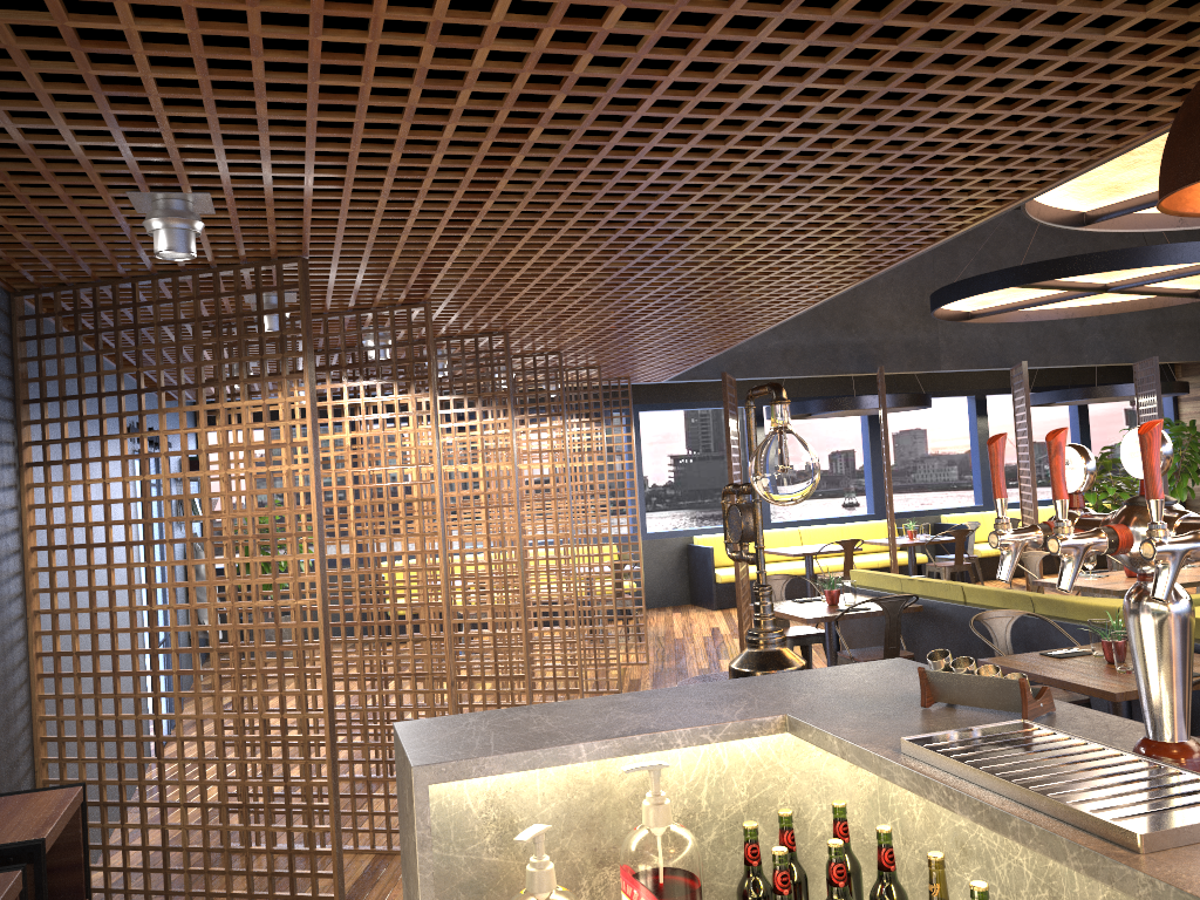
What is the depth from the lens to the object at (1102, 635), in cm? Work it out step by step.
Edges: (1108, 615), (1114, 663)
True span parallel to the image plane ≈ 23.3 cm
Span in the image = √((1114 − 1108)² + (663 − 615)²) = 48 px
Focal length ≈ 1040 px
Distance from the camera = focal length × true span / span in the image = 1040 × 23.3 / 48 = 504.8 cm
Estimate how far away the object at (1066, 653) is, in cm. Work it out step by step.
Edges: (1041, 655), (1092, 650)
True span parallel to the image plane ≈ 25.8 cm
Span in the image = √((1092 − 1041)² + (655 − 650)²) = 51 px
Distance from the camera = focal length × true span / span in the image = 1040 × 25.8 / 51 = 526.1 cm
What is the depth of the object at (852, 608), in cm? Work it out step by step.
Edges: (836, 610), (871, 606)
True span parallel to the image plane ≈ 23.8 cm
Span in the image = √((871 − 836)² + (610 − 606)²) = 35 px
Distance from the camera = focal length × true span / span in the image = 1040 × 23.8 / 35 = 707.2 cm
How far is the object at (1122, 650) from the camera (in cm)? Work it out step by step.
Edges: (1113, 633), (1119, 671)
True span parallel to the image plane ≈ 17.2 cm
Span in the image = √((1119 − 1113)² + (671 − 633)²) = 38 px
Distance from the camera = focal length × true span / span in the image = 1040 × 17.2 / 38 = 470.7 cm
